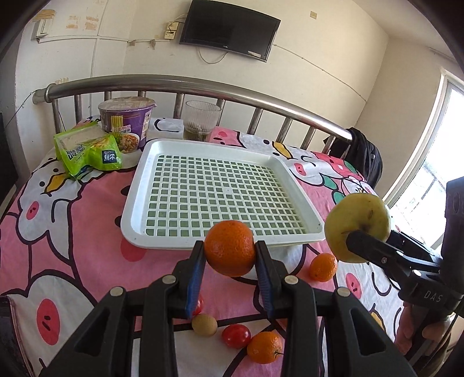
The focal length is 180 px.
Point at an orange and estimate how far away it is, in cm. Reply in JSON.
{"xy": [228, 246], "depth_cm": 9.9}
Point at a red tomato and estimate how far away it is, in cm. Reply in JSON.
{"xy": [236, 335], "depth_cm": 13.9}
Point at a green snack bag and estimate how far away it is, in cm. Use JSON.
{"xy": [86, 152], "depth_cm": 22.9}
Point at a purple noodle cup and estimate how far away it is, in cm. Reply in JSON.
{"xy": [127, 122], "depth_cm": 28.6}
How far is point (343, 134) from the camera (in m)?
0.69
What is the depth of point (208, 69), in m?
1.24
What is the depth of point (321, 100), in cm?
151.7
